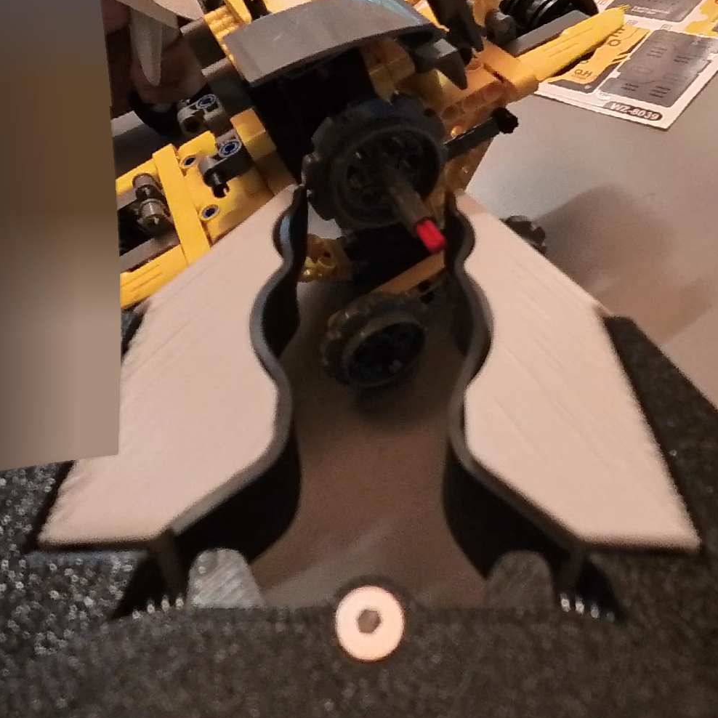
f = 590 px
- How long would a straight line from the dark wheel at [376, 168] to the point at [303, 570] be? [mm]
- Approximately 126 millimetres.
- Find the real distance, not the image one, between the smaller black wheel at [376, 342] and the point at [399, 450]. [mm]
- Approximately 41 millimetres.
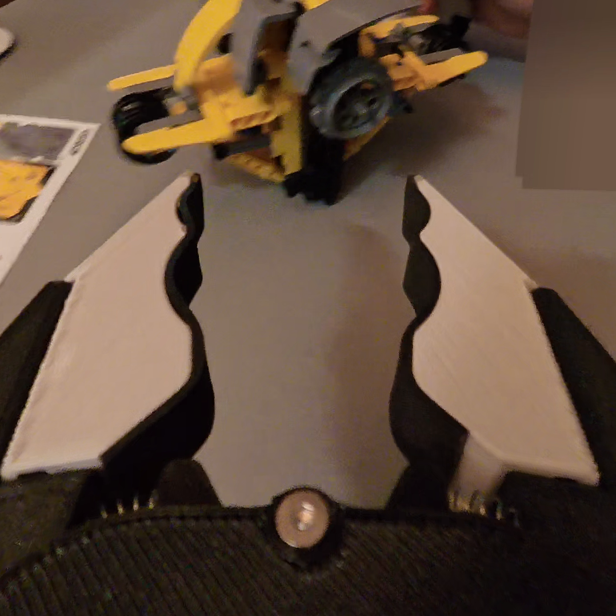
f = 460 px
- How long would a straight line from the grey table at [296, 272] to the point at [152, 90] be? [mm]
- Approximately 120 millimetres.
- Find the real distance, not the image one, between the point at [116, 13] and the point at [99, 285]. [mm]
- Approximately 420 millimetres.
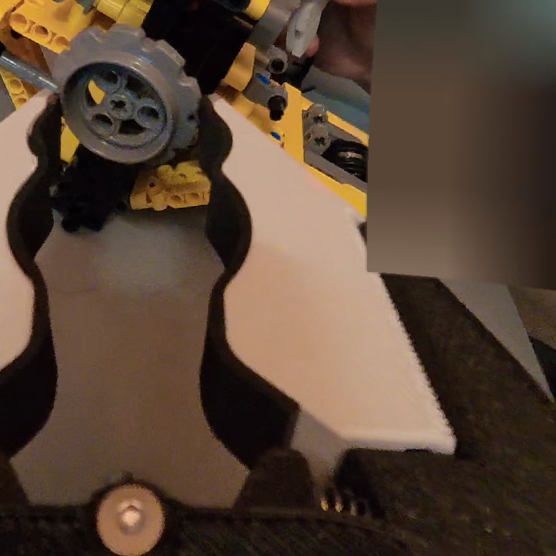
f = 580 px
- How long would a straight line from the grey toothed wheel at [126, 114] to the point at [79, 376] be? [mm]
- Approximately 97 millimetres.
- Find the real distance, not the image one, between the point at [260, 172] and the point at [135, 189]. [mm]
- Approximately 132 millimetres.
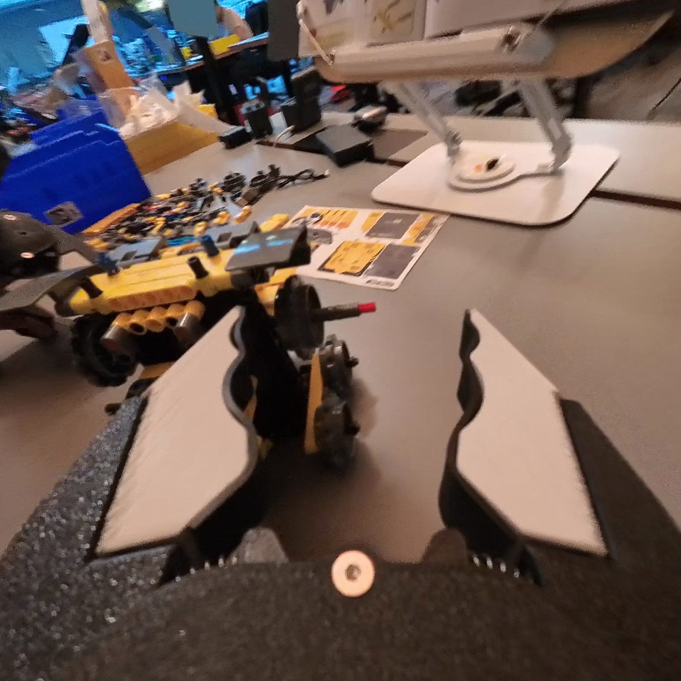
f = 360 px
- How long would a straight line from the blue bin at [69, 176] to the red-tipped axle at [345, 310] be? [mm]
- Approximately 651 millimetres.
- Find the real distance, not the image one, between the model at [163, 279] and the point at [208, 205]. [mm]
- Approximately 467 millimetres.
